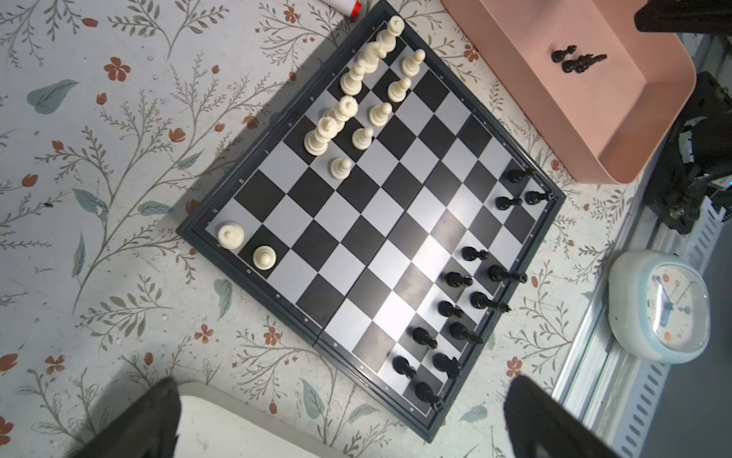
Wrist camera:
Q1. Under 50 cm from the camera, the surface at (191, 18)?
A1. yes

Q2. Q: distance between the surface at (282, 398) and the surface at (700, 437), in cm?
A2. 47.6 cm

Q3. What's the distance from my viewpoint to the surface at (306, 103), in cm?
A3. 25.6 cm

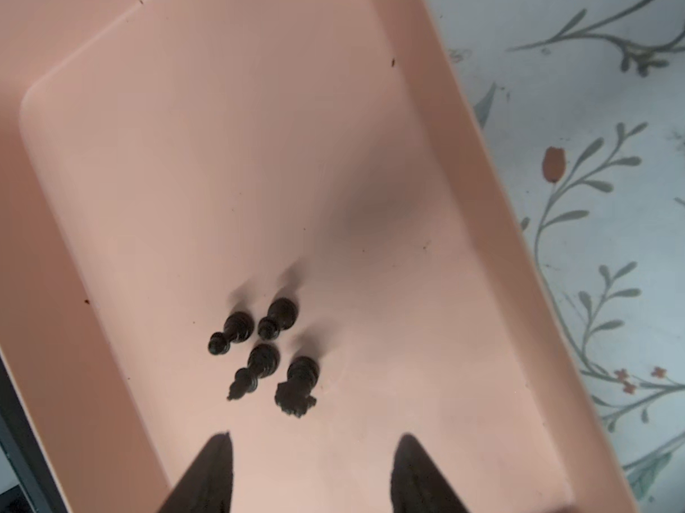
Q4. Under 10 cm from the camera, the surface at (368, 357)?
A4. no

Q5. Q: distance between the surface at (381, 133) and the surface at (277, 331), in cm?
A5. 8.2 cm

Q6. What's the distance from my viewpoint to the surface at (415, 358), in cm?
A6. 15.2 cm

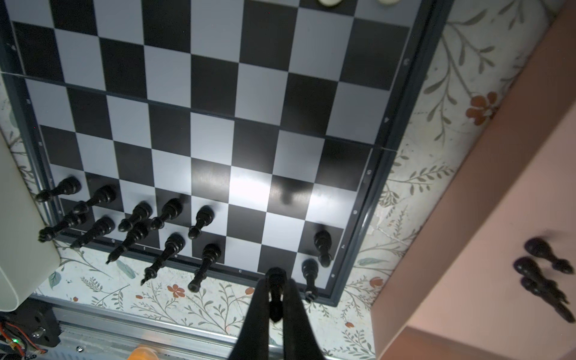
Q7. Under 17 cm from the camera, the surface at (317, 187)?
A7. yes

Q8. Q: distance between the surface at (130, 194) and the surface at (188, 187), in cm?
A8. 4.8 cm

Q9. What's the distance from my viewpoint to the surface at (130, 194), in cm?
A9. 15.0 cm

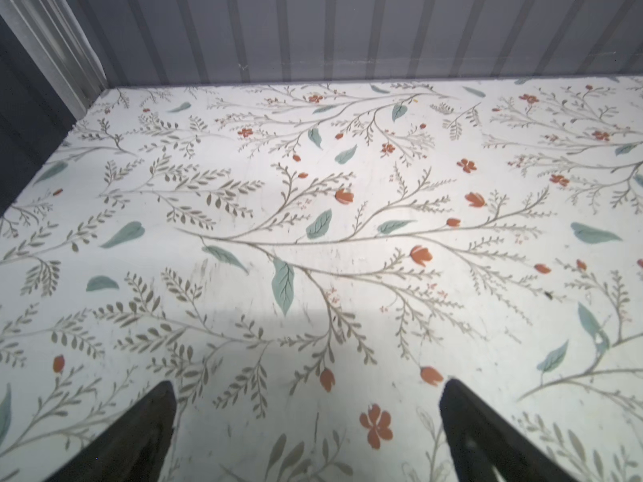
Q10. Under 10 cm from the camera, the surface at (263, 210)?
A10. no

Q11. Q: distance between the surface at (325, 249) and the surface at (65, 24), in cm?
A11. 41.0 cm

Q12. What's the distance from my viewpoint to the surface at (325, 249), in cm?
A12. 19.6 cm

